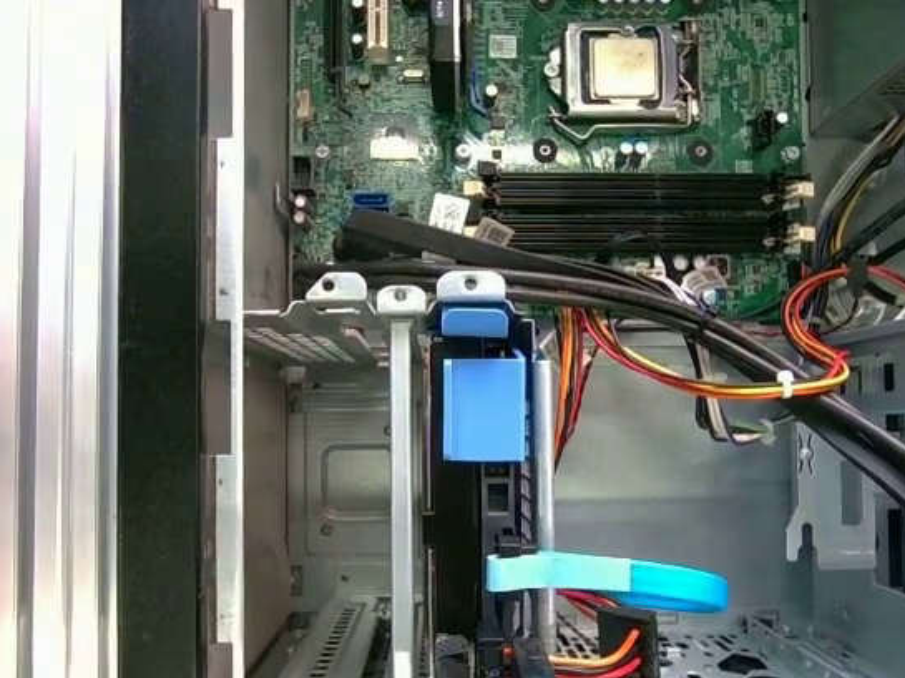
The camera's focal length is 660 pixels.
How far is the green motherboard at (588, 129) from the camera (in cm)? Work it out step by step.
Physical size ~ 24.4 cm
Edge pixels: (293, 129), (802, 129)
Size in pixels = 802 - 293 = 509 px
Distance = focal length * physical size / size in pixels = 660 * 24.4 / 509 = 31.6 cm
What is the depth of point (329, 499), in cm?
31.6
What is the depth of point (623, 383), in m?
0.325
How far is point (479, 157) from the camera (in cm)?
31.0
